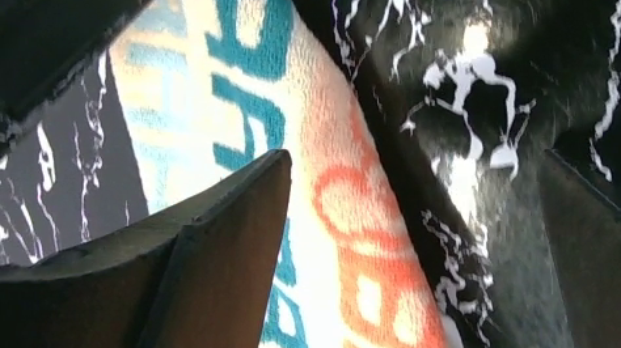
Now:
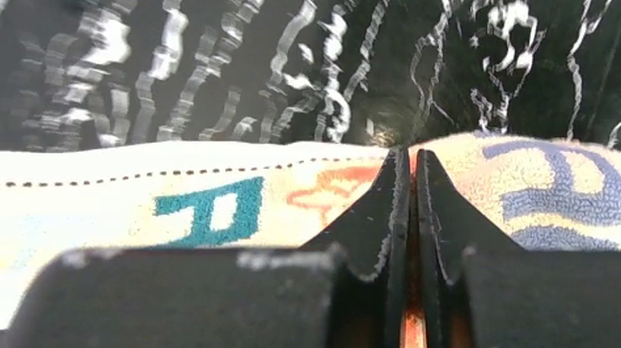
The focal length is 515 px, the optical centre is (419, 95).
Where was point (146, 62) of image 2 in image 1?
[31, 170]
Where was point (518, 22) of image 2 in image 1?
[479, 85]
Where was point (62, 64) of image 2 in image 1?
out of view
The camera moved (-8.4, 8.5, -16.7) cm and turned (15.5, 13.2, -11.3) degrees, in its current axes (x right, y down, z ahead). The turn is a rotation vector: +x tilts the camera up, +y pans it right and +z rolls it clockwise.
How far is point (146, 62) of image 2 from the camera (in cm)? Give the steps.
In image 1: (31, 170)
Lens distortion: small
With the camera's turn undone = (31, 170) rotated by (-15.5, -13.2, 11.3) degrees = (-266, 240)
Shift in x = -266 - 146 = -412 px
Pixels from centre = -266 - 419 = -685 px
Depth = (focal length × move right - pixels from centre × move ahead) / shift = (515 × (-8.4) - (-685) × (-16.7)) / (-412) = (-4326 - 11439.5) / (-412) = -15765.5 / (-412) = 38.3 cm
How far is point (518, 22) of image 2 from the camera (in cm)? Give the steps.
In image 1: (479, 85)
Lens distortion: small
With the camera's turn undone = (479, 85) rotated by (-15.5, -13.2, 11.3) degrees = (346, 227)
Shift in y = 227 - 22 = 205 px
Pixels from centre = 227 - 95 = 132 px
Depth = (focal length × move down - pixels from centre × move ahead) / shift = (515 × 8.5 - 132 × (-16.7)) / 205 = (4377.5 - (-2204.4)) / 205 = 6581.9 / 205 = 32.1 cm
